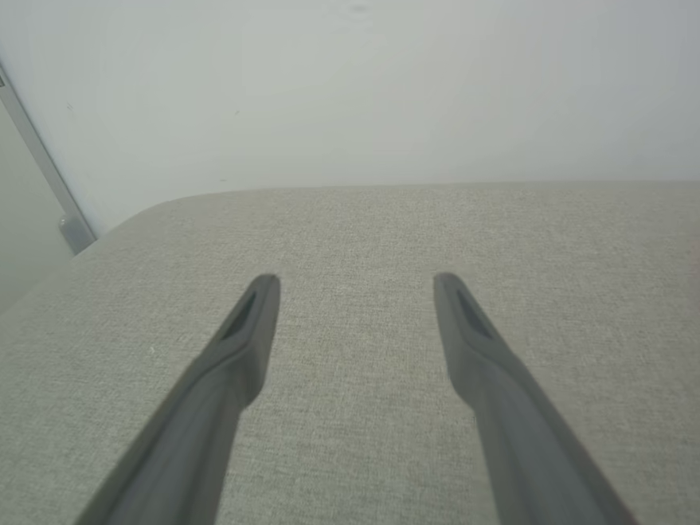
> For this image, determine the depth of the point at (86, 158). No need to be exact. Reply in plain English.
It's 712 millimetres away.
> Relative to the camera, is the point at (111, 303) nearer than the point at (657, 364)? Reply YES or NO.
NO.
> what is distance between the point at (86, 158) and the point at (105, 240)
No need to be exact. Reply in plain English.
405 millimetres
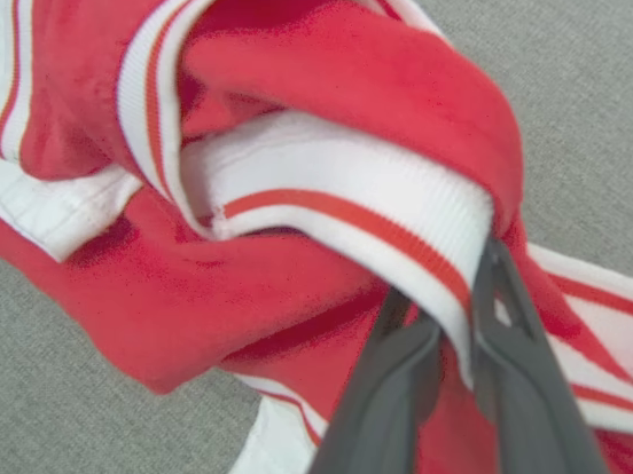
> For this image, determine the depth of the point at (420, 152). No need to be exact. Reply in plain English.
It's 93 millimetres away.
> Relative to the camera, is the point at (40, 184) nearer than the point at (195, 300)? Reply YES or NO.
NO.
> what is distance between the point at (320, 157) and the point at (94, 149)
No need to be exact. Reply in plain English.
84 millimetres
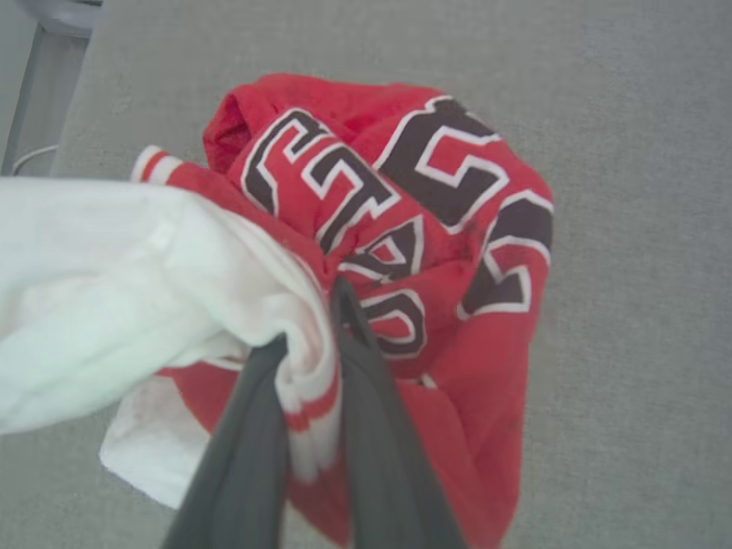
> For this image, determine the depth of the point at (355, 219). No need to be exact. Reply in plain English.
It's 146 millimetres away.
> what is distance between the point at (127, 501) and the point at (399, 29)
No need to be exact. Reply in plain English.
297 millimetres
